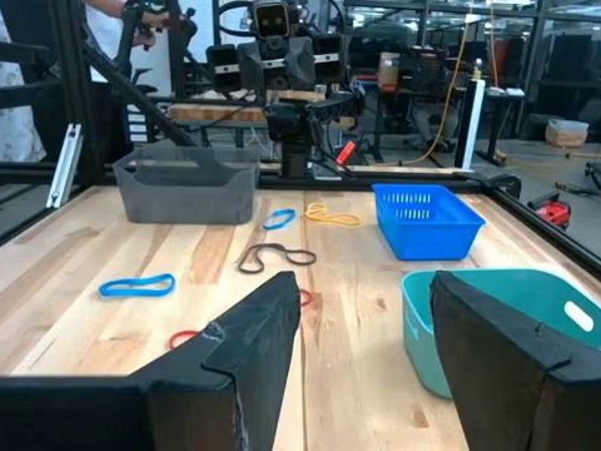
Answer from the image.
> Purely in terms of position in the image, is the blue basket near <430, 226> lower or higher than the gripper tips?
Higher.
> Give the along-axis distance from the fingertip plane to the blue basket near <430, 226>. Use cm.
Approximately 35.2 cm.
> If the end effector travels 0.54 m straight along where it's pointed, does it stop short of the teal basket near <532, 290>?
No.
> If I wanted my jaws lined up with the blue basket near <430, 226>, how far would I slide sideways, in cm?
10.4 cm right.
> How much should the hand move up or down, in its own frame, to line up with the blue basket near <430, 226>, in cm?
11.6 cm down.
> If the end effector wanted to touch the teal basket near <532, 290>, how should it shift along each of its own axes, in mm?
175 mm right, 134 mm down and 234 mm forward.
